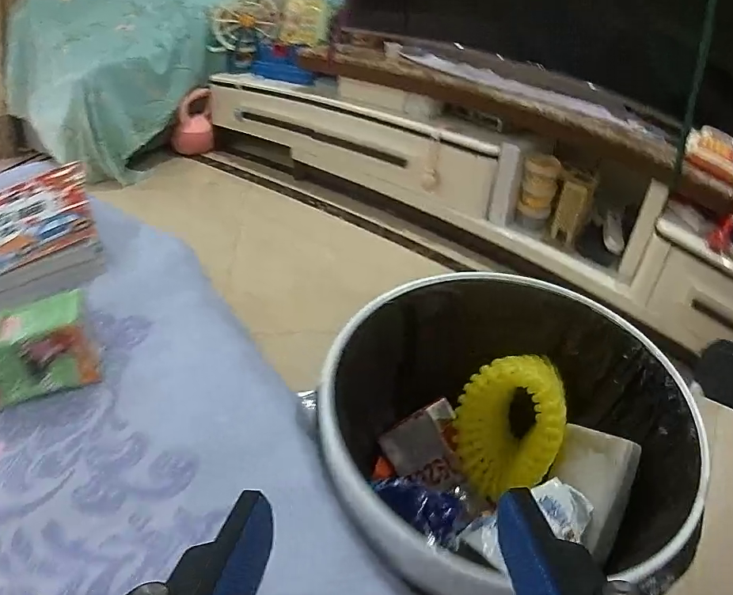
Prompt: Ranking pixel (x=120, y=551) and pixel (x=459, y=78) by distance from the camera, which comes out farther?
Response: pixel (x=459, y=78)

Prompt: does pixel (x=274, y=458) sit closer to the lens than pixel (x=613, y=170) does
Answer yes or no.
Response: yes

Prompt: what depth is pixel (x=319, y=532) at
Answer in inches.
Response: 6.8

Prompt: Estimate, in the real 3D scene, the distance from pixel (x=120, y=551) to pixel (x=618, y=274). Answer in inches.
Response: 45.3

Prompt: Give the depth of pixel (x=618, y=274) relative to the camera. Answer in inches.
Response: 41.7

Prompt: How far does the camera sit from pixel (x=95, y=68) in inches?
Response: 51.4

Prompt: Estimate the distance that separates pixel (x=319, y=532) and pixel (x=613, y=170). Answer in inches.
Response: 47.2

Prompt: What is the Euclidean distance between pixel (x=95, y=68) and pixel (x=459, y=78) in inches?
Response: 45.1

